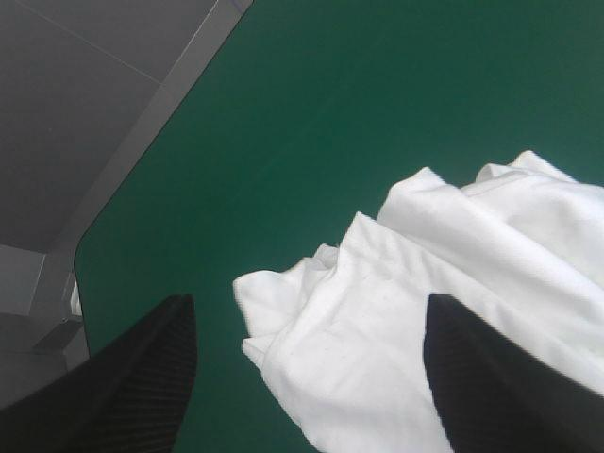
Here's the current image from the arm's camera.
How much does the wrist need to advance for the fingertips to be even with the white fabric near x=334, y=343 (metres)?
approx. 0.091 m
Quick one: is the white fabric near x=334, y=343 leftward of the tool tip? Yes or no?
no
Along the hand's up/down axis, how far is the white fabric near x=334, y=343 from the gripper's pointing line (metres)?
0.075 m down
